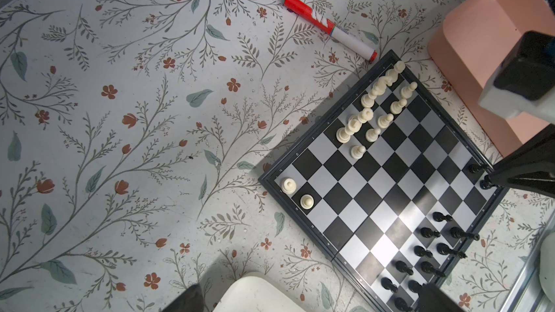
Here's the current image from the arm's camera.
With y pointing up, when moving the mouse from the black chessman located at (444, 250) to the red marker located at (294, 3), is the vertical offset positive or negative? positive
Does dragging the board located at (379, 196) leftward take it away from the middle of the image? no
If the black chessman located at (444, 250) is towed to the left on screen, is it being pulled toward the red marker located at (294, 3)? yes
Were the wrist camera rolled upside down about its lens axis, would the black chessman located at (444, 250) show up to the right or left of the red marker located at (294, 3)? left
